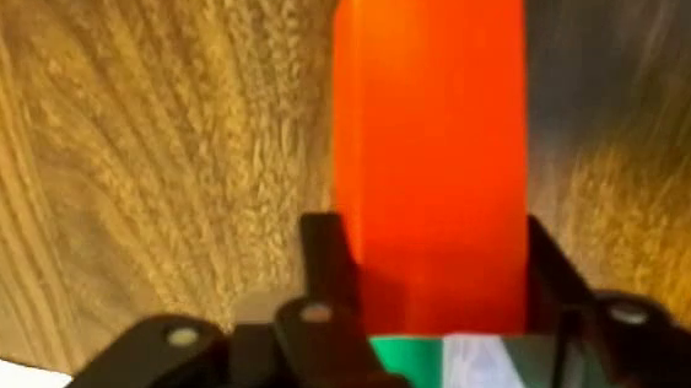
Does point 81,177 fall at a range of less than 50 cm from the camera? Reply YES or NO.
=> YES
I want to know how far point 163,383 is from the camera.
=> 10.8 cm
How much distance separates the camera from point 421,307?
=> 15.1 cm
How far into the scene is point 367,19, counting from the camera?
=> 15.3 cm
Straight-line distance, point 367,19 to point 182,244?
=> 14.7 cm
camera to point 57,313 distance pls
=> 32.0 cm
